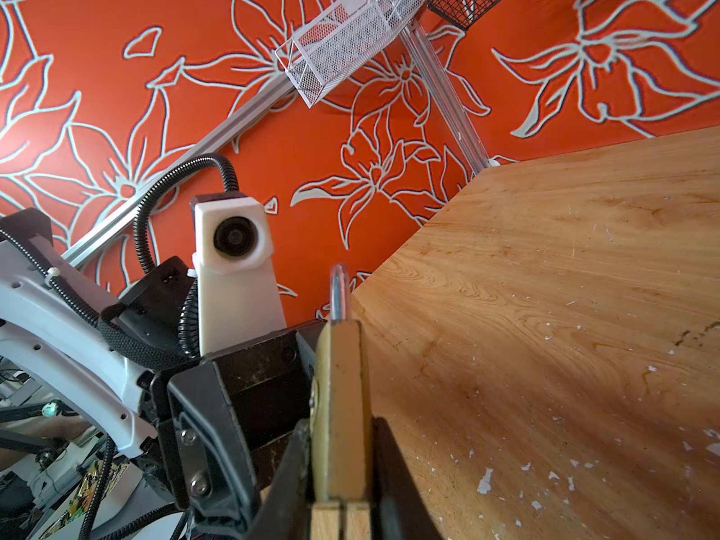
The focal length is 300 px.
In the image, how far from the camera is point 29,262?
0.261 metres

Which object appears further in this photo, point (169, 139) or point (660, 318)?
point (169, 139)

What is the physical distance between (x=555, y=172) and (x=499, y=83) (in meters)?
0.213

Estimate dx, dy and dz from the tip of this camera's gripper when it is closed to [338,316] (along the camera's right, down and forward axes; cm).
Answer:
(0.0, -3.5, -0.4)

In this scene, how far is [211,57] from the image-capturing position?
22.98 inches

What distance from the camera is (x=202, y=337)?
0.500 ft

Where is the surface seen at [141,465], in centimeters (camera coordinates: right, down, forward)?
(-24.1, 20.2, 32.6)

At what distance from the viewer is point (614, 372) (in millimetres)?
257

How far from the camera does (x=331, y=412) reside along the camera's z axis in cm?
7.1

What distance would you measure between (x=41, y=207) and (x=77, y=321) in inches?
19.38

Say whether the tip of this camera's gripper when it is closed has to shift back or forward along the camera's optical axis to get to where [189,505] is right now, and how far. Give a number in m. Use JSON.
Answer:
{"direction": "forward", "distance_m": 0.043}

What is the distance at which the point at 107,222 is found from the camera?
0.566 meters

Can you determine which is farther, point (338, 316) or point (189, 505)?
point (189, 505)

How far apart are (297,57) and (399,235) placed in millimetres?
436

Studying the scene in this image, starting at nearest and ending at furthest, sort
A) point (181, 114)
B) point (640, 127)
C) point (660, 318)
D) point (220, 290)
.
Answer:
point (220, 290) → point (660, 318) → point (640, 127) → point (181, 114)

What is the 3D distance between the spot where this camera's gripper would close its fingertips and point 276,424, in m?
0.083

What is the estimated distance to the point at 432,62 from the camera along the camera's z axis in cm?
70.5

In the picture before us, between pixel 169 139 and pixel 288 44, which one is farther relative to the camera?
pixel 288 44

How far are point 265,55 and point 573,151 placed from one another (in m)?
0.623

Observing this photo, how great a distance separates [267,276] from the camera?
165 mm

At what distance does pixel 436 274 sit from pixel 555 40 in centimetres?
39.5

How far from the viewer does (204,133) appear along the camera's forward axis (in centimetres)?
60.4

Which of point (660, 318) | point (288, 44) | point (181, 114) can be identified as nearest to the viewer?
point (660, 318)

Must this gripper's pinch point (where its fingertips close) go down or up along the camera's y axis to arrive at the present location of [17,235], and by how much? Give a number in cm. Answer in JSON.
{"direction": "up", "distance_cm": 7.8}

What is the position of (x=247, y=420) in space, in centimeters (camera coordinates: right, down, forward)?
(-5.8, 7.2, 15.5)

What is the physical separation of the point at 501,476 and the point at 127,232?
2.356ft

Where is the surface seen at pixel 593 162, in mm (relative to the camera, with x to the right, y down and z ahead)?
(366, -160, 496)
